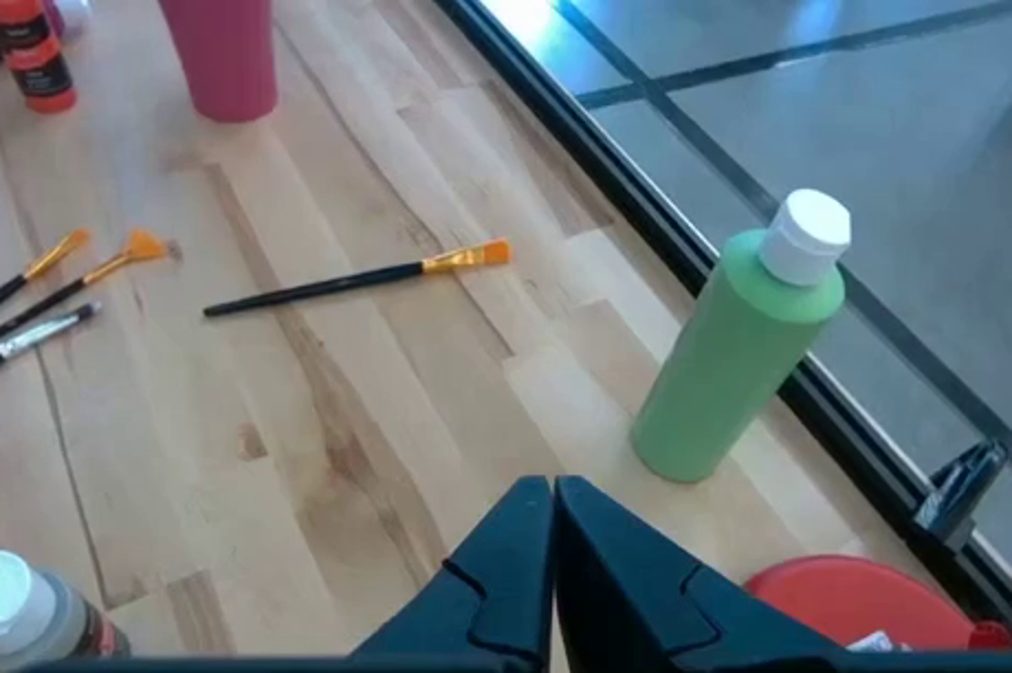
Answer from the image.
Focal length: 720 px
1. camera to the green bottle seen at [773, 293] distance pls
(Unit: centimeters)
26.8
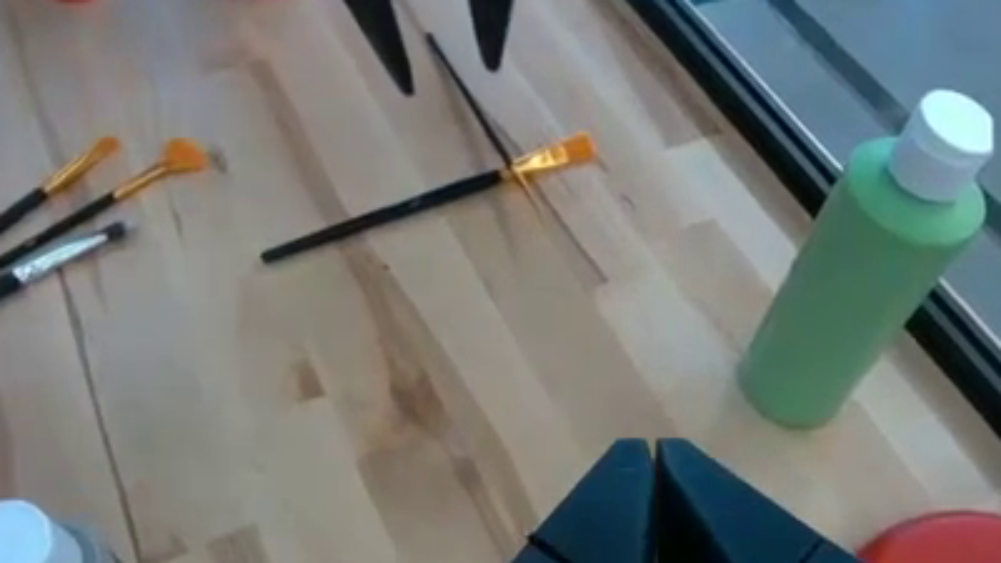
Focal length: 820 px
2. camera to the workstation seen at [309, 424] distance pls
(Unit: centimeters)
34.7
